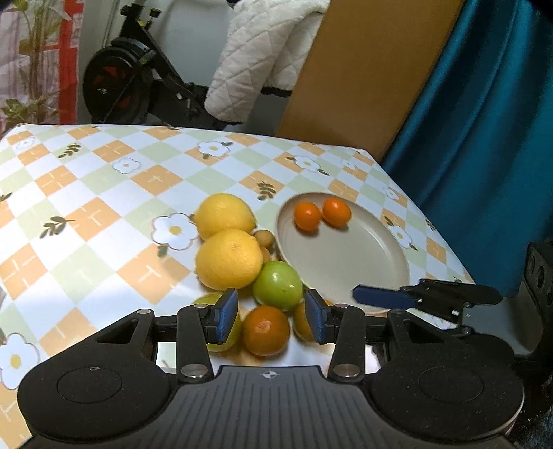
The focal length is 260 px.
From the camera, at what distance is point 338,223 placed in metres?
0.355

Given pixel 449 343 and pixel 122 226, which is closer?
pixel 449 343

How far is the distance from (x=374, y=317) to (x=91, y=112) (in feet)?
4.907

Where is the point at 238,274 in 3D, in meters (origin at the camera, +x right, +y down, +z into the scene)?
(-0.027, 0.034, 0.216)

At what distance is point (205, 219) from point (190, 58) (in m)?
1.258

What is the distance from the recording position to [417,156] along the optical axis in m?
0.618

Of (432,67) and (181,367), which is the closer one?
(181,367)

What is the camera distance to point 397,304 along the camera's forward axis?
0.200m

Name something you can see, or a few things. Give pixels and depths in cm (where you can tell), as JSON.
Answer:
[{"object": "cream plate", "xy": [345, 262], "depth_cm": 32.4}, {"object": "teal curtain", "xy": [484, 137]}, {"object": "checked flower tablecloth", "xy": [103, 214], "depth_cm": 25.8}]

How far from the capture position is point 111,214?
0.863 ft

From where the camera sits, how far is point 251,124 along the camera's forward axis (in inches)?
45.76

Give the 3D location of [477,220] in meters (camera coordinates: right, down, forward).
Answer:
(0.482, -0.032, 0.459)

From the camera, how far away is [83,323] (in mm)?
174

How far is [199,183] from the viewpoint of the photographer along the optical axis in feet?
1.146

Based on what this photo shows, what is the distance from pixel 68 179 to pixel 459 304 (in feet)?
1.519

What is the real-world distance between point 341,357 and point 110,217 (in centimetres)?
28.9

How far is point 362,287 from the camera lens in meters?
0.224

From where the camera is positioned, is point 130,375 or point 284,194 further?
point 284,194
